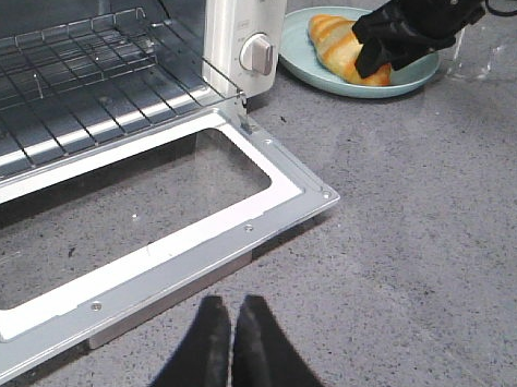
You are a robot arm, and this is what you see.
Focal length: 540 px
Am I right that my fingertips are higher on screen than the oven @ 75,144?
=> No
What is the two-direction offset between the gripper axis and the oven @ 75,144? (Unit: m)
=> Left by 0.12 metres, down by 0.05 metres
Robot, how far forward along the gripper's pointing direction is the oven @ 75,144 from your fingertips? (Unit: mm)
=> ~320 millimetres
